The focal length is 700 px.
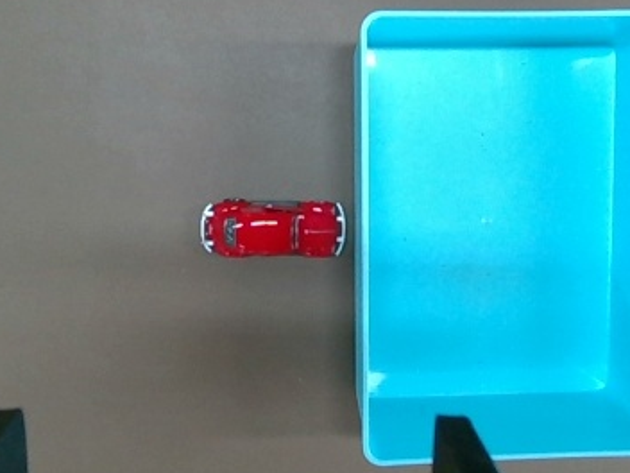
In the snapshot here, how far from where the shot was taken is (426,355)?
60.7 cm

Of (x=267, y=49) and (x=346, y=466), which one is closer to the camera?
(x=267, y=49)

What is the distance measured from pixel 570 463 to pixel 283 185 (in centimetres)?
34.9

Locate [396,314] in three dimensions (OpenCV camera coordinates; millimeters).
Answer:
(68, 65, 600)

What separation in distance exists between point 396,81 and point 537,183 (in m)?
0.148

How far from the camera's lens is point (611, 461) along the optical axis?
63.3cm

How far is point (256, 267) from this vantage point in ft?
1.918

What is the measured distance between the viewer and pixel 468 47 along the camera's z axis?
0.571 metres

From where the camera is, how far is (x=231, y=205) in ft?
1.840

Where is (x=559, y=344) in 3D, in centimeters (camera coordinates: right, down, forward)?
(20.9, 9.2, 61.5)

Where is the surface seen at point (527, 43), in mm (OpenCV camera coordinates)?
(175, -159, 568)

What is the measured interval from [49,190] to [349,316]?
272 millimetres

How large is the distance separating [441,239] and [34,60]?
0.368 metres

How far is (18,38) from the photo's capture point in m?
0.540

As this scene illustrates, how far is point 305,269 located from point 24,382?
0.836 feet

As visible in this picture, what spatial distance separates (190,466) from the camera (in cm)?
60.3

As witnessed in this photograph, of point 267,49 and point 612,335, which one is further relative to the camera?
point 612,335

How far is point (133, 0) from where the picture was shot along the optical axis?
54.4 cm

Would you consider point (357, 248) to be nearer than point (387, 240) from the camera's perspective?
Yes

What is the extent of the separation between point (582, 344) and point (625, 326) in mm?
41

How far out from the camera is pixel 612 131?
1.937 feet
